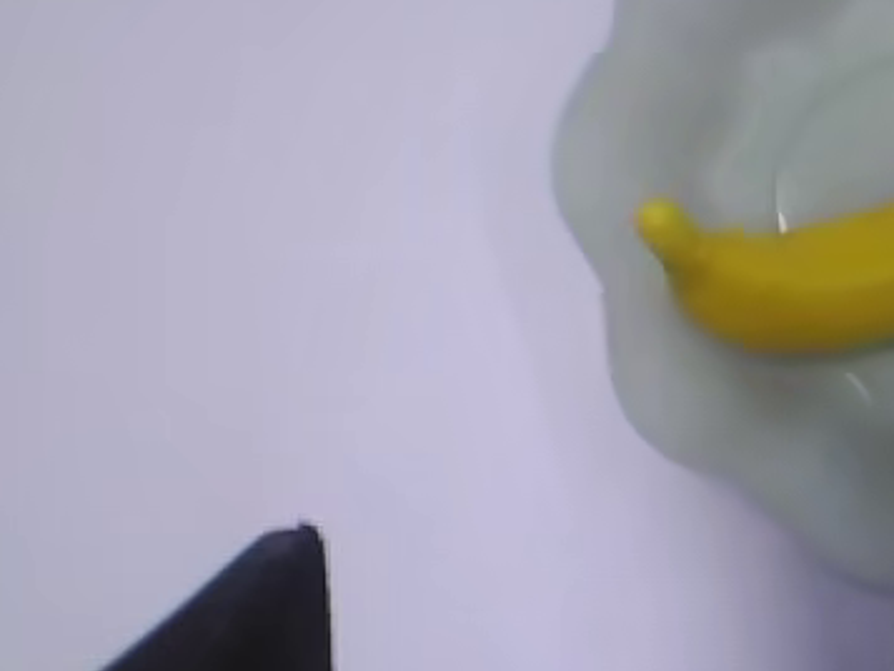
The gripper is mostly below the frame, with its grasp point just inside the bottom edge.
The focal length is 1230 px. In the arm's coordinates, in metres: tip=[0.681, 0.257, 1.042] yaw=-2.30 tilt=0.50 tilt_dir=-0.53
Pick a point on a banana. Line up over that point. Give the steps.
Banana: pixel (887, 271)
Going straight down, the gripper lands at: (688, 504)
Offset right in the picture: about 0.055 m
Offset up in the picture: about 0.066 m
Picture right, in the arm's axes = (cos(yaw), sin(yaw)) = (cos(-2.30), sin(-2.30)) = (-0.666, -0.746)
Picture up, in the arm's axes = (-sin(yaw), cos(yaw)) = (0.746, -0.666)
Move = offset right * picture right + offset up * picture up = 0.055 * (-0.666, -0.746) + 0.066 * (0.746, -0.666) = (0.013, -0.085) m
Goal = tip + move = (0.681, 0.257) + (0.013, -0.085) = (0.694, 0.172) m
Distance to move = sqrt(0.013^2 + (-0.085)^2) = 0.086 m
Lined up to begin with (within 0.02 m)? 0.086 >= 0.02, so no
